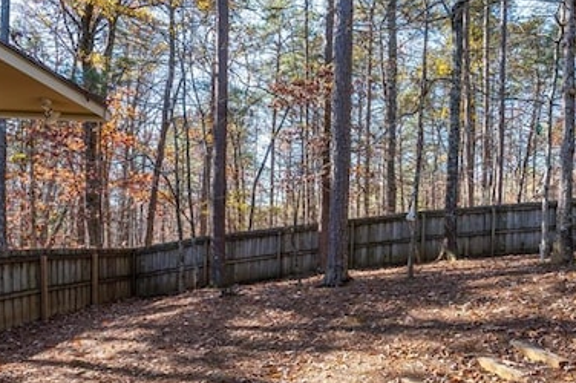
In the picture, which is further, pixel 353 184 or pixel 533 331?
pixel 353 184

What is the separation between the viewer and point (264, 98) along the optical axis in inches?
682

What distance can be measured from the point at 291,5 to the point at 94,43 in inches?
225

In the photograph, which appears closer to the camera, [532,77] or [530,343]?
[530,343]

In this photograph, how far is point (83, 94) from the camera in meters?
4.81

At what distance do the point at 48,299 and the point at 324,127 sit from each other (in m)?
6.06

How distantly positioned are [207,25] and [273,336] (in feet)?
29.8

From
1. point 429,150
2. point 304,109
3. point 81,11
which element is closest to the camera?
point 304,109

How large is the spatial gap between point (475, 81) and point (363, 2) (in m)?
5.03

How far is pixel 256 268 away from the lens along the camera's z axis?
1170 cm

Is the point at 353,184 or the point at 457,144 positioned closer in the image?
the point at 457,144

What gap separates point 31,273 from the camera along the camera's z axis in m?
8.89

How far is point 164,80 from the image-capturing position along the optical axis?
1443cm

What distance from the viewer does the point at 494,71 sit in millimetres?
15895

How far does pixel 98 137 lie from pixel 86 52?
2.12 meters

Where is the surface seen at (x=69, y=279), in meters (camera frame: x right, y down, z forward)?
(-4.12, 1.73, 9.86)

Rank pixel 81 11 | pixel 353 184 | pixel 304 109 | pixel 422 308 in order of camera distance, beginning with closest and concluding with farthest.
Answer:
pixel 422 308
pixel 304 109
pixel 81 11
pixel 353 184

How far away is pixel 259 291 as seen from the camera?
331 inches

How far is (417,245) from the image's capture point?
38.5ft

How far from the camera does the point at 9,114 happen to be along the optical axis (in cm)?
544

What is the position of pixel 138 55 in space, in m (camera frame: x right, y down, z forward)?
(-4.30, -3.93, 15.60)

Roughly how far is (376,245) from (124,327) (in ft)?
21.3

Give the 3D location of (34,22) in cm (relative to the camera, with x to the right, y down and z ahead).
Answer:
(-715, -477, 1563)
